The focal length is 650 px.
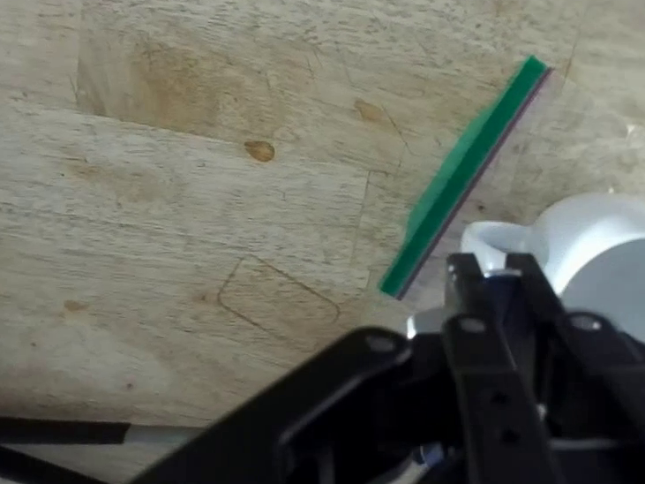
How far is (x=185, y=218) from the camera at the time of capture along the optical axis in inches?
15.70

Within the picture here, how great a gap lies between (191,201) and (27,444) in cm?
20.5

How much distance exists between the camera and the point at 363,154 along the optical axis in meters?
0.378

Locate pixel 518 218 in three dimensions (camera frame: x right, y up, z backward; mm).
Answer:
(119, 14, -385)

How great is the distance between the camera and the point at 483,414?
0.304 feet

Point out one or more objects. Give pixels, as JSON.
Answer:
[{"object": "see-through zip-top bag", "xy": [466, 174]}]

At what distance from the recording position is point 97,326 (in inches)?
16.85

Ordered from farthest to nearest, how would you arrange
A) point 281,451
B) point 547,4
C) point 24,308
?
point 24,308 > point 547,4 > point 281,451

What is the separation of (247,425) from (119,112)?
314 mm

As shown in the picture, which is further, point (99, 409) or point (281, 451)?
point (99, 409)

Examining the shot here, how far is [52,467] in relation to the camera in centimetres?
45.6

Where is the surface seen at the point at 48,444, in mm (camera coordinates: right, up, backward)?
(-181, -135, -452)

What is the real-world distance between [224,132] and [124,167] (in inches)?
2.49

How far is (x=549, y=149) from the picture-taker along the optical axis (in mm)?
369

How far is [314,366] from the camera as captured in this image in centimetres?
11.5

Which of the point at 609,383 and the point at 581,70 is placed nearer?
the point at 609,383

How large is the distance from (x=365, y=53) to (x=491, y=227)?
11.9 centimetres

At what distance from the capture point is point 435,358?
0.410 feet
